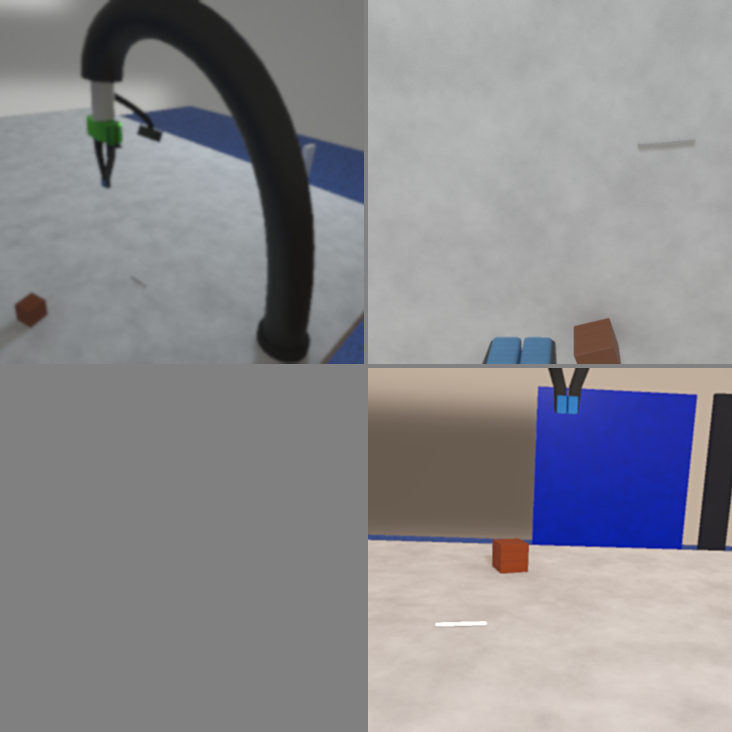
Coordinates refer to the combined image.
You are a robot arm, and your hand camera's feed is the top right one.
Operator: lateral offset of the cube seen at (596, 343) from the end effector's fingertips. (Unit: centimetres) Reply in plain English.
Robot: The TCP must translate sideways to align with the cube seen at (596, 343), by 4 centimeters to the right.
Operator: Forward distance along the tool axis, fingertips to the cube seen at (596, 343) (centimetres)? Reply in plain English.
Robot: The forward offset of the cube seen at (596, 343) from the gripper's fingertips along the approach axis is 17 centimeters.
